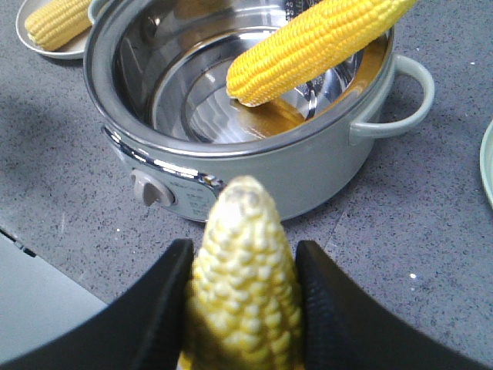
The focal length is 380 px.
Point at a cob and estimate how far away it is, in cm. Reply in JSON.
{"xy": [334, 28], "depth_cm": 26.2}
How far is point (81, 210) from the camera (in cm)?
39.0
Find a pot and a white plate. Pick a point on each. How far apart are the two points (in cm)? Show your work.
Pot: at (158, 57), depth ≈ 37.8 cm
White plate: at (72, 50), depth ≈ 50.6 cm
Difference in the image plane ≈ 15.0 cm
Depth difference = 50.6 - 37.8 = 12.8 cm
Distance = √(difference in the image plane² + depth difference²) = √(15.0² + 12.8²) = 19.7 cm
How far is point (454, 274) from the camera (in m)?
0.309
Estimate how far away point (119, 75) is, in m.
0.314
